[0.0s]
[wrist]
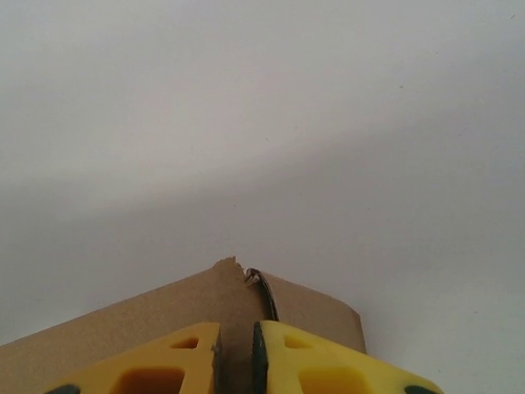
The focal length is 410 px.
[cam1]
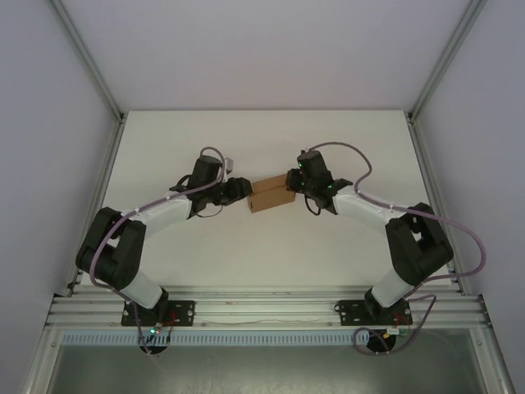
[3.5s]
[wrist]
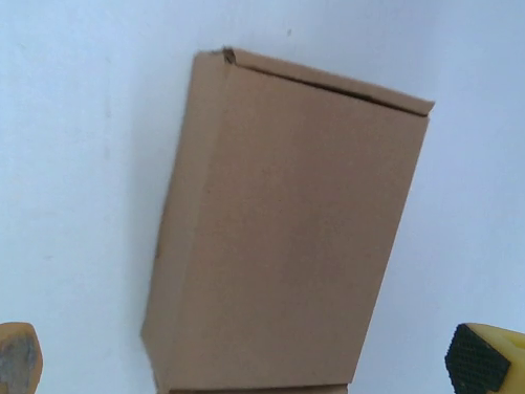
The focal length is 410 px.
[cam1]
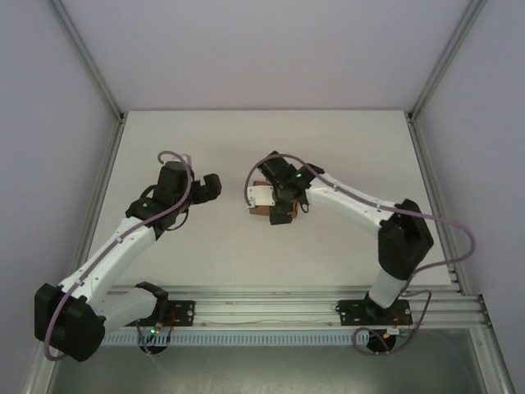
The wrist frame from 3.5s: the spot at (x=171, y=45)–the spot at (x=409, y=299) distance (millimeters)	218
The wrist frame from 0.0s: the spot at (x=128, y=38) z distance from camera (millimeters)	287
